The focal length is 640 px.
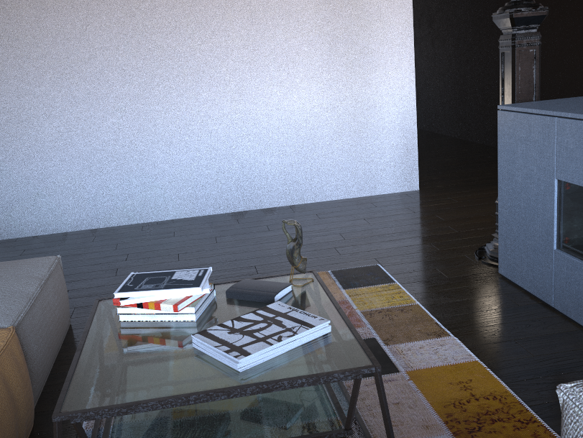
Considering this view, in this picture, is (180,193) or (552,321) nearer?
(552,321)

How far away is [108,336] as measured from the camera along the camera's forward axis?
1816mm

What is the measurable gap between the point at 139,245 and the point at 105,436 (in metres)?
2.75

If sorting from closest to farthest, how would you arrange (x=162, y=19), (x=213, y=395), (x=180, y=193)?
(x=213, y=395) < (x=162, y=19) < (x=180, y=193)

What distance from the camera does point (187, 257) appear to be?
3.95 m

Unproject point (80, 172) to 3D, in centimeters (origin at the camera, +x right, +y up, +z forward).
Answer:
(-160, 35, 481)

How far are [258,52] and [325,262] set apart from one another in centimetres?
197

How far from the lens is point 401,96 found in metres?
5.09

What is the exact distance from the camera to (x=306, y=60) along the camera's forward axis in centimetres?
490

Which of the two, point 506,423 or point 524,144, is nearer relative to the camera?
point 506,423

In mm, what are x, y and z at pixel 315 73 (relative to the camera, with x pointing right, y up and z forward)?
(183, 1123, 4936)

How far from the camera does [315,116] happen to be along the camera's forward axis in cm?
501

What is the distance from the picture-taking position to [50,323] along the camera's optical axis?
252 cm

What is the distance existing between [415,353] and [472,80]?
5695 millimetres

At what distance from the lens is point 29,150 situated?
15.4ft

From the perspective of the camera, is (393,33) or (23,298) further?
(393,33)

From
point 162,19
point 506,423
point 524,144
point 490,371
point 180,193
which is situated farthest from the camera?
point 180,193

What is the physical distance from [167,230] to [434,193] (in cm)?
212

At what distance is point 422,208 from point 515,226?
1.70 metres

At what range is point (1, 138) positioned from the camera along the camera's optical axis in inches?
183

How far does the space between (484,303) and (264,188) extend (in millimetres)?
2526

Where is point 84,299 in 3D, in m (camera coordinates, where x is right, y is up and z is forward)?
(-1.10, -0.43, 3.35)

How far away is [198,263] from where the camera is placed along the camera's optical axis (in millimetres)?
3811
